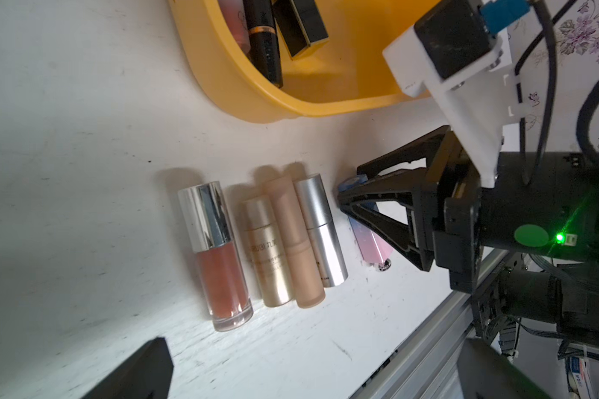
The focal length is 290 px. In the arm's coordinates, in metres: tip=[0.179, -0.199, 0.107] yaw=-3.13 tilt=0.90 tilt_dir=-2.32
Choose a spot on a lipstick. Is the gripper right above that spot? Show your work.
Lipstick: at (370, 245)
Where the gripper would land: (226, 307)
Offset right in the picture ≈ 0.117 m
Offset up in the picture ≈ 0.028 m
Picture right, in the arm's axes = (cos(yaw), sin(yaw)) = (cos(-3.13), sin(-3.13)) = (-1.000, -0.012)
Picture up, in the arm's axes = (-sin(yaw), cos(yaw)) = (0.012, -1.000)
Move = offset right × picture right + offset up × picture up = 0.117 × (-1.000, -0.012) + 0.028 × (0.012, -1.000) = (-0.117, -0.029) m
New position = tip + move = (0.179, -0.199) + (-0.117, -0.029) = (0.062, -0.228) m
Distance to move = √((-0.117)² + (-0.029)²) = 0.121 m
Lined up (within 0.02 m)? 0.121 ≥ 0.02, so no
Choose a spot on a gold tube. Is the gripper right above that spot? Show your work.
Gold tube: at (266, 257)
Where the gripper would land: (226, 307)
Offset right in the picture ≈ 0.025 m
Offset up in the picture ≈ 0.024 m
Picture right, in the arm's axes = (cos(yaw), sin(yaw)) = (cos(-3.13), sin(-3.13)) = (-1.000, -0.012)
Picture up, in the arm's axes = (-sin(yaw), cos(yaw)) = (0.012, -1.000)
Move = offset right × picture right + offset up × picture up = 0.025 × (-1.000, -0.012) + 0.024 × (0.012, -1.000) = (-0.025, -0.024) m
New position = tip + move = (0.179, -0.199) + (-0.025, -0.024) = (0.154, -0.223) m
Distance to move = √((-0.025)² + (-0.024)²) = 0.035 m
Lined up (within 0.02 m)? 0.035 ≥ 0.02, so no
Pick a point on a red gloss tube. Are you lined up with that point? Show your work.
Red gloss tube: at (219, 257)
Where the gripper would land: (226, 307)
Offset right in the picture ≈ -0.005 m
Offset up in the picture ≈ 0.025 m
Picture right, in the arm's axes = (cos(yaw), sin(yaw)) = (cos(-3.13), sin(-3.13)) = (-1.000, -0.012)
Picture up, in the arm's axes = (-sin(yaw), cos(yaw)) = (0.012, -1.000)
Move = offset right × picture right + offset up × picture up = -0.005 × (-1.000, -0.012) + 0.025 × (0.012, -1.000) = (0.005, -0.025) m
New position = tip + move = (0.179, -0.199) + (0.005, -0.025) = (0.184, -0.224) m
Distance to move = √(0.005² + (-0.025)²) = 0.025 m
Lined up (within 0.02 m)? 0.025 ≥ 0.02, so no
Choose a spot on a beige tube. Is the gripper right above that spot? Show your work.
Beige tube: at (296, 245)
Where the gripper would land: (226, 307)
Offset right in the picture ≈ 0.045 m
Offset up in the picture ≈ 0.029 m
Picture right, in the arm's axes = (cos(yaw), sin(yaw)) = (cos(-3.13), sin(-3.13)) = (-1.000, -0.012)
Picture up, in the arm's axes = (-sin(yaw), cos(yaw)) = (0.012, -1.000)
Move = offset right × picture right + offset up × picture up = 0.045 × (-1.000, -0.012) + 0.029 × (0.012, -1.000) = (-0.045, -0.030) m
New position = tip + move = (0.179, -0.199) + (-0.045, -0.030) = (0.134, -0.229) m
Distance to move = √((-0.045)² + (-0.030)²) = 0.054 m
Lined up (within 0.02 m)? 0.054 ≥ 0.02, so no
